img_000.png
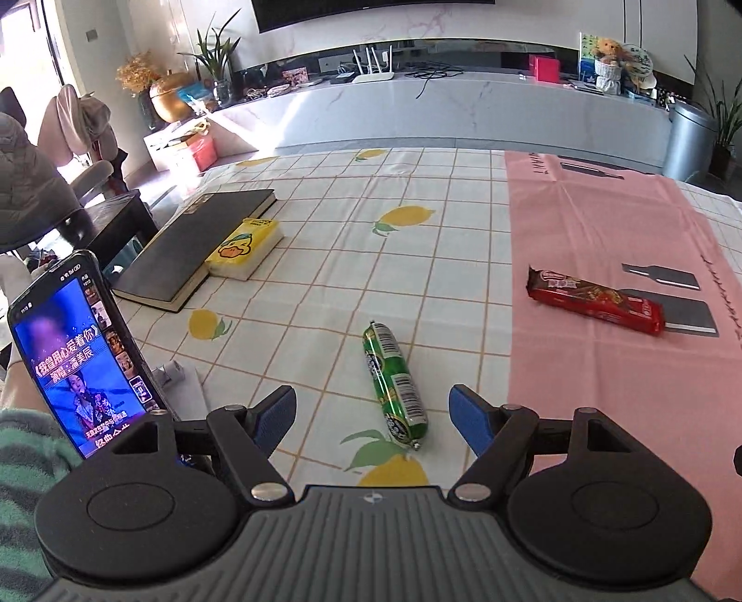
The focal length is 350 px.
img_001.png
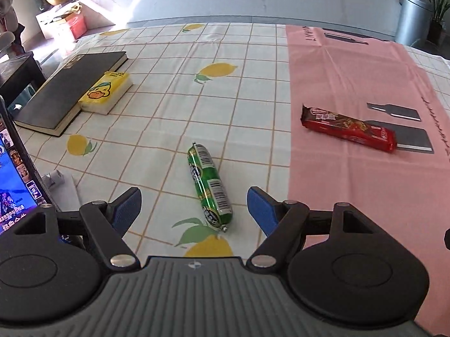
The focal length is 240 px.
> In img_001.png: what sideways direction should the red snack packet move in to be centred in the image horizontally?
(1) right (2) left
(2) left
